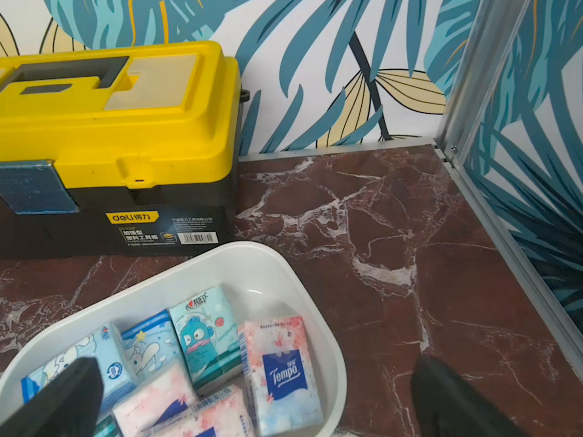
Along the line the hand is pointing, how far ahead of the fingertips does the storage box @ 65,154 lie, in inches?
That'd be 7.7 inches.
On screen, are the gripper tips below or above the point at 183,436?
The gripper tips appear above the point at 183,436 in the photo.
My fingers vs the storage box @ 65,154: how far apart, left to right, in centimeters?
Something like 16.2 centimeters left.
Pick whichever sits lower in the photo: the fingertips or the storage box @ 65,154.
In the photo, the fingertips appear lower than the storage box @ 65,154.
